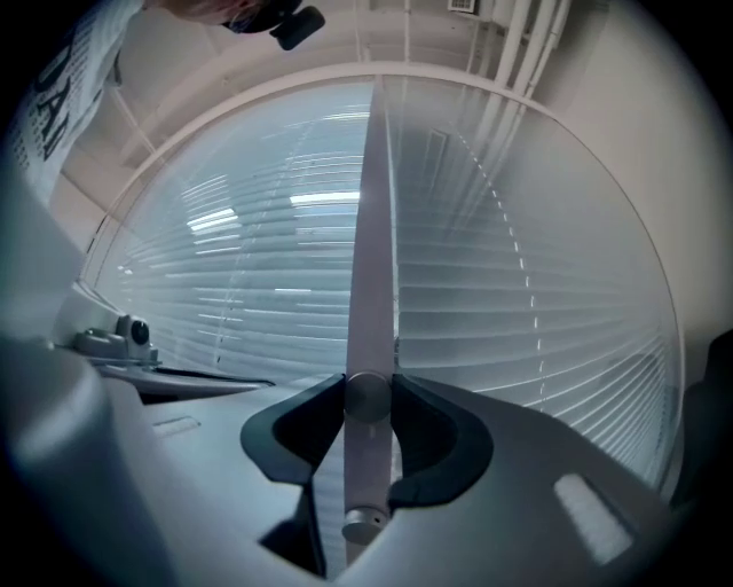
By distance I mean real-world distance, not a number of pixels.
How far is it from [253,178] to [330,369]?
1.139ft

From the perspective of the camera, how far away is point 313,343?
0.509 feet

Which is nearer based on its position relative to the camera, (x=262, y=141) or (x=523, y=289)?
(x=523, y=289)

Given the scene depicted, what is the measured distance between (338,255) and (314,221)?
6.2 cm

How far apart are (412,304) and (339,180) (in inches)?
8.10

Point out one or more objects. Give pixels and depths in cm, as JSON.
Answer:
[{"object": "wand", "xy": [369, 253], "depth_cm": 12.2}]

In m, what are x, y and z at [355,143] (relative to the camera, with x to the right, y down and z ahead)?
(-0.022, -0.270, 0.265)

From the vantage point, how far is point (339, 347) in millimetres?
152

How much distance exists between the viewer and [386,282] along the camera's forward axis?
0.394ft

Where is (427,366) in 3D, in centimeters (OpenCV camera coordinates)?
(5.2, 6.6, 13.9)

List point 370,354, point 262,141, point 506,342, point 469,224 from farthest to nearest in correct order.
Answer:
point 262,141
point 469,224
point 506,342
point 370,354

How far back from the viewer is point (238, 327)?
0.537ft

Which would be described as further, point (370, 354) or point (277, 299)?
point (277, 299)

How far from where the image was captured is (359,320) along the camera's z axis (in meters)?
0.12

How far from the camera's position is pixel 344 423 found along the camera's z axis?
9.7 centimetres

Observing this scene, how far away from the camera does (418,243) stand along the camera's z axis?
0.18 m

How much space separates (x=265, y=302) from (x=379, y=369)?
0.14 meters

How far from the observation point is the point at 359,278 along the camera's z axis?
120 mm
